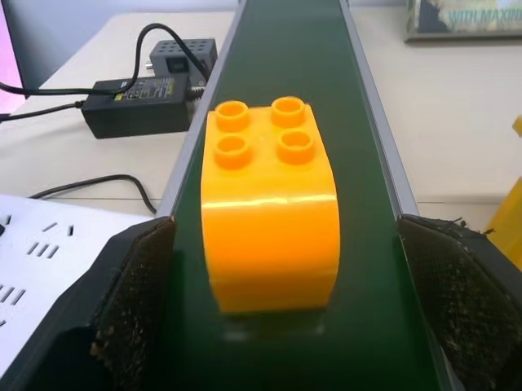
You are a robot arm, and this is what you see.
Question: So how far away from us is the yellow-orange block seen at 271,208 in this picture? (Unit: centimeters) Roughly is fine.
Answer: 7 centimeters.

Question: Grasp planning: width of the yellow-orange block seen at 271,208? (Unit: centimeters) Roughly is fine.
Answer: 3 centimeters.

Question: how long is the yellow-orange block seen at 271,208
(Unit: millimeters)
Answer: 59 millimeters.

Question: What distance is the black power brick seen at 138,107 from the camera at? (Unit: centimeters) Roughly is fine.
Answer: 26 centimeters.

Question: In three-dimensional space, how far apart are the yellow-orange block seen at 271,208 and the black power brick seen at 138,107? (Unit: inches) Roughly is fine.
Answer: 9 inches.

